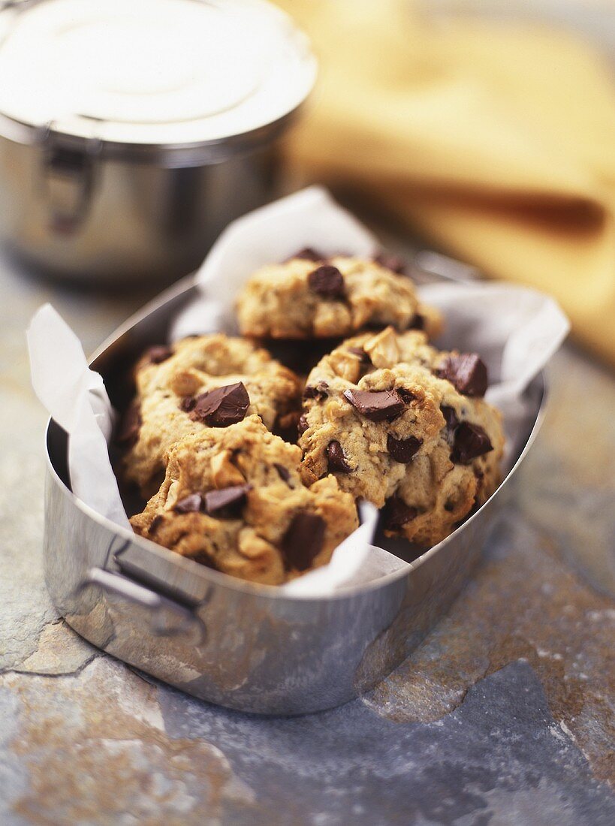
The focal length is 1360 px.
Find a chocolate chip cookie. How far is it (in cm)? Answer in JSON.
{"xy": [246, 504], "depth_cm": 41.8}
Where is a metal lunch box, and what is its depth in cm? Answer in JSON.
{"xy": [230, 610], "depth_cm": 40.5}
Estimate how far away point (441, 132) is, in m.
0.634
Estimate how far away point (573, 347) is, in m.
0.613
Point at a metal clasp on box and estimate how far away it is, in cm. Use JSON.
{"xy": [67, 176], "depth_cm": 54.2}
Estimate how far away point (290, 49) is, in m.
0.584
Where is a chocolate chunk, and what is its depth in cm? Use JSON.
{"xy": [376, 403], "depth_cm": 44.5}
